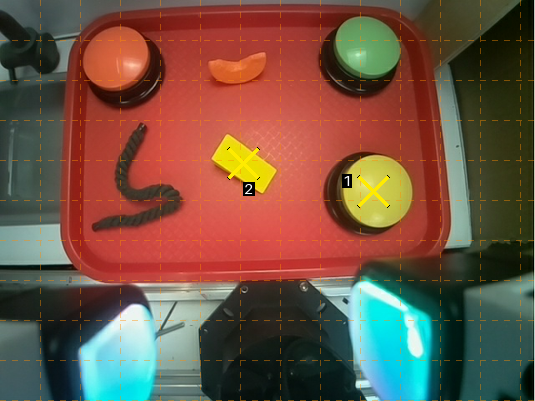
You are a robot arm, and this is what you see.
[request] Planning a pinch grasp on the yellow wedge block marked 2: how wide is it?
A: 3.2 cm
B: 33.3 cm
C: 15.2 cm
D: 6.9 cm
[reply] A
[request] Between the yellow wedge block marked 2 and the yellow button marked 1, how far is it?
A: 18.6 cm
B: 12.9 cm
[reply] B
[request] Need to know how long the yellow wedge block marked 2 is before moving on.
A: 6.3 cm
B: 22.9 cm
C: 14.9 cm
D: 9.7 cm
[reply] A
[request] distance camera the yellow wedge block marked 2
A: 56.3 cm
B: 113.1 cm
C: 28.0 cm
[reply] C
